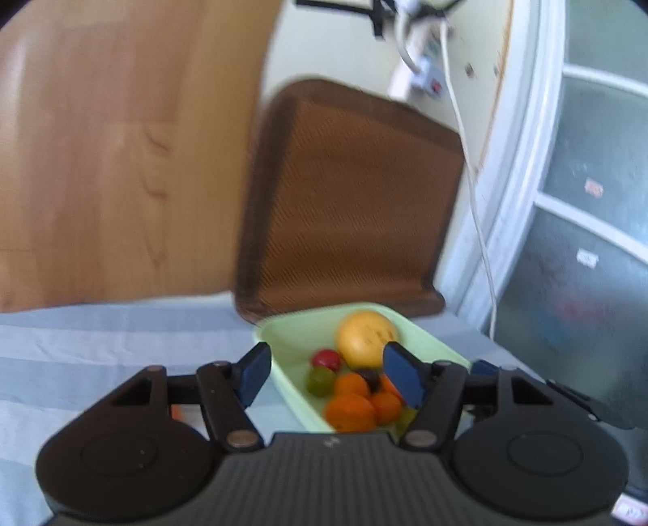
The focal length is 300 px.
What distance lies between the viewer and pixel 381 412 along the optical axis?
225 mm

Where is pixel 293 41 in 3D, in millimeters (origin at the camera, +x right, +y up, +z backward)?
(-46, 284, -278)

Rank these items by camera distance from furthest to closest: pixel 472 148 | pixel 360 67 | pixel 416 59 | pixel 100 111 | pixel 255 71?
pixel 472 148
pixel 360 67
pixel 416 59
pixel 255 71
pixel 100 111

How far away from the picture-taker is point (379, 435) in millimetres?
60

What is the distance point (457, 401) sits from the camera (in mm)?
75

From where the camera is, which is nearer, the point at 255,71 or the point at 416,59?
the point at 255,71

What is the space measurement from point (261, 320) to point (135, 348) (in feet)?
0.530

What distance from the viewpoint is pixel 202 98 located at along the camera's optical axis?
0.870 feet

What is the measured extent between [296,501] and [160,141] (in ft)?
1.130

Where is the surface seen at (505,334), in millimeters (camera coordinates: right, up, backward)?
(342, -109, -515)

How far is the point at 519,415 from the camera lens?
0.198 ft

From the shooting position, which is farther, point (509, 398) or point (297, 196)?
point (297, 196)

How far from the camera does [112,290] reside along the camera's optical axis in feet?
1.015

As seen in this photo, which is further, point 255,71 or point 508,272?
point 508,272

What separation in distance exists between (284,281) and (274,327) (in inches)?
6.05

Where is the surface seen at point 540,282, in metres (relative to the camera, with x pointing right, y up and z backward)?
(0.378, -0.008, -0.449)

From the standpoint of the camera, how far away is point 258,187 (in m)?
0.333

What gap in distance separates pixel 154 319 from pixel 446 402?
0.339 meters

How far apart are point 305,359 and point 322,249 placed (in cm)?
17.0

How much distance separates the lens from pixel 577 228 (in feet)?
1.241

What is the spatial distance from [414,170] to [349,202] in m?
0.120

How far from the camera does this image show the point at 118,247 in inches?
11.56

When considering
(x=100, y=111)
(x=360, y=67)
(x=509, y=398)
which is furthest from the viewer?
(x=360, y=67)
